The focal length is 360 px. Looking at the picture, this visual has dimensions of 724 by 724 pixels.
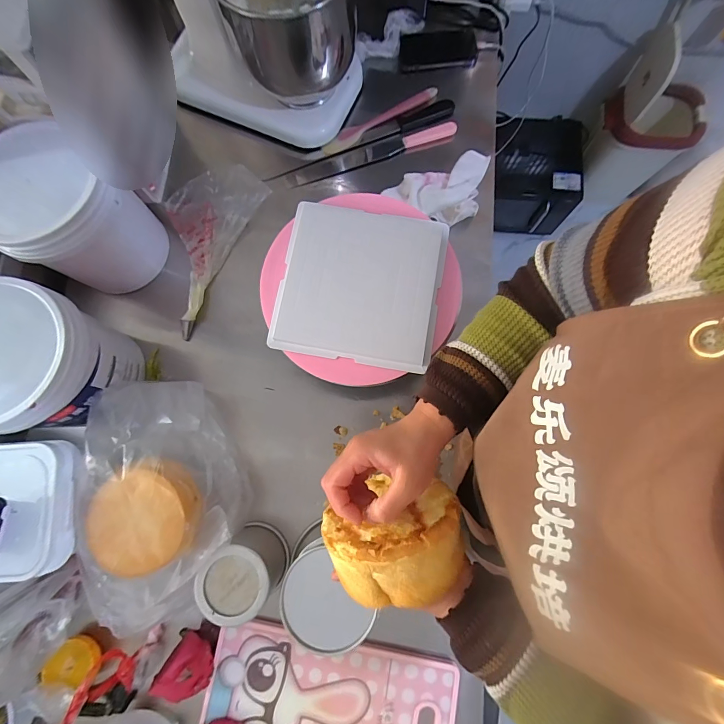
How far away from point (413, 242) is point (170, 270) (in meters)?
0.51

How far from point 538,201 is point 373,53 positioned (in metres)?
0.77

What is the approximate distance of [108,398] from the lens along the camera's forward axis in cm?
50.8

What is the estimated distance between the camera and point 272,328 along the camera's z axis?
522 millimetres

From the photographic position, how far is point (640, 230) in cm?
26.8

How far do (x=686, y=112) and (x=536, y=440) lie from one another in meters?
1.44

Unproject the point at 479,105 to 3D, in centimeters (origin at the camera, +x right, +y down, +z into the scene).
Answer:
(34.2, -74.8, 106.0)

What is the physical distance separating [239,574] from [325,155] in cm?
72.4

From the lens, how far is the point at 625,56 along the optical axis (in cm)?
104.9

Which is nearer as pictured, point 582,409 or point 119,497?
point 582,409

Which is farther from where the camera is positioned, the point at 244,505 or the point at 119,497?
the point at 244,505

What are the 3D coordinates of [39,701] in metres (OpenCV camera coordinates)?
(-0.429, 0.451, 0.485)

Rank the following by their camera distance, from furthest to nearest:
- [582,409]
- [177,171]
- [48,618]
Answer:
[177,171]
[48,618]
[582,409]

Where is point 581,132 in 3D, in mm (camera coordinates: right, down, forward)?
(746, -777, 1236)

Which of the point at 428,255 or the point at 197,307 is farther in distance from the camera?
the point at 197,307

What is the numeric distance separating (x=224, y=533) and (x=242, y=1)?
84.3 centimetres

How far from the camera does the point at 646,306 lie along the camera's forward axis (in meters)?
0.23

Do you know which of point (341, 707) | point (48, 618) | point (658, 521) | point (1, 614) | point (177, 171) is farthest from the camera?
point (177, 171)

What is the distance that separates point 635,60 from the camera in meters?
1.06

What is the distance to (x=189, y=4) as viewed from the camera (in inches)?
24.66

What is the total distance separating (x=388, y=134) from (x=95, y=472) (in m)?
0.75

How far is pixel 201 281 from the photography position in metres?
0.66

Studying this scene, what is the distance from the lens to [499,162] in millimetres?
1338
